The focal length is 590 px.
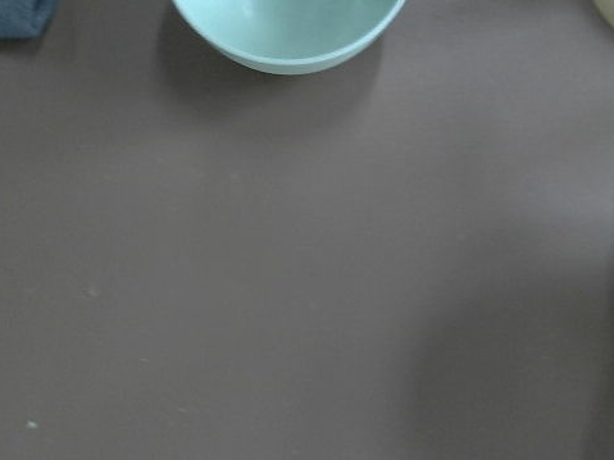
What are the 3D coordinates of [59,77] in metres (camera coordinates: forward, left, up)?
(0.362, 0.149, 0.092)

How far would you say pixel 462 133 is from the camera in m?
0.350

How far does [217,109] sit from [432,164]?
133 millimetres

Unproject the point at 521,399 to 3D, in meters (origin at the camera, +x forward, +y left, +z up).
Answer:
(0.328, -0.119, -0.094)

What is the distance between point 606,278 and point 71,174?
317 millimetres

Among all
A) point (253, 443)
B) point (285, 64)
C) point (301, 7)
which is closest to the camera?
point (285, 64)

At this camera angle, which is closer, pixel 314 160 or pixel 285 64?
pixel 285 64

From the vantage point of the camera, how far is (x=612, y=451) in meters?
0.321

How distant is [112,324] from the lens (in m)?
0.340

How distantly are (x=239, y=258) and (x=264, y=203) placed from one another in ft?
0.116

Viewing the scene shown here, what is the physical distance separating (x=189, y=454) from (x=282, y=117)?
197 millimetres

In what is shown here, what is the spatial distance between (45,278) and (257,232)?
0.122m

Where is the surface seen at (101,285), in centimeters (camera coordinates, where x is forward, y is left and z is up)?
(34.3, 11.6, -3.1)

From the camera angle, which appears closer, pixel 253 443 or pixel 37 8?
pixel 253 443

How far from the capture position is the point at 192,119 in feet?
1.167

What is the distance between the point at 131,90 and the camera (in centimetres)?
35.9

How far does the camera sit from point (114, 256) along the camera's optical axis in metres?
0.345

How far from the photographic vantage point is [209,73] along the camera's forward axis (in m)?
0.359

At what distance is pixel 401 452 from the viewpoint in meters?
0.326

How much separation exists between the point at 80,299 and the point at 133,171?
79mm

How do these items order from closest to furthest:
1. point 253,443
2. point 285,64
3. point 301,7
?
point 285,64, point 253,443, point 301,7

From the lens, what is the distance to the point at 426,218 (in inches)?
13.53
